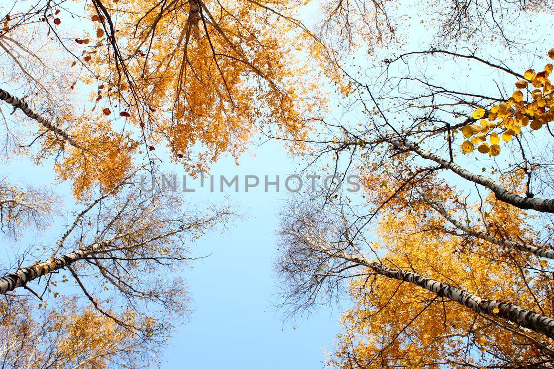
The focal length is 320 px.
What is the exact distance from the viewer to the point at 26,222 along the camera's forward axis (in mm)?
9164

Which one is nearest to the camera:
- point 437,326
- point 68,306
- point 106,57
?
point 106,57

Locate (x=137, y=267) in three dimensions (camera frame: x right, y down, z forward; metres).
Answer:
(-2.53, 1.48, 5.64)

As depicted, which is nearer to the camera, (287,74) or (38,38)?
(287,74)

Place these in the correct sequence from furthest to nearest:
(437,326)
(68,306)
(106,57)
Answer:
1. (68,306)
2. (437,326)
3. (106,57)

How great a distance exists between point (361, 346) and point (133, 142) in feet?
20.1

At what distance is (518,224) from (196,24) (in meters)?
7.51

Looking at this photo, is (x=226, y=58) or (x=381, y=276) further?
(x=381, y=276)

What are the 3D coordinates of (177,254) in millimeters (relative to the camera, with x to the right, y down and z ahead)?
(-2031, 1401, 6383)

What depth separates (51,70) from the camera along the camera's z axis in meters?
7.72

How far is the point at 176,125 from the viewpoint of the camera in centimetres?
606

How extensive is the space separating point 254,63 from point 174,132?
2.01 m

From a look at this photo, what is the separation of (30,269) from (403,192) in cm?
579

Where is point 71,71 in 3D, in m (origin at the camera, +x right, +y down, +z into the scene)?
(-5.37, -2.96, 7.97)

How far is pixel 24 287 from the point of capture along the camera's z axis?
3.46m

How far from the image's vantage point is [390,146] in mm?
4802

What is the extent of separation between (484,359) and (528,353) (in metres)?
0.81

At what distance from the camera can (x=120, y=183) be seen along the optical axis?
6.11 m

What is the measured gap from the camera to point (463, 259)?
6529 millimetres

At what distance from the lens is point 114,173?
7.08 m

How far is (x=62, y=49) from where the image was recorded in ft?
27.7

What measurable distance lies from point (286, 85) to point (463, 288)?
484 cm

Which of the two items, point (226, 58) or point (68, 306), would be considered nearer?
point (226, 58)
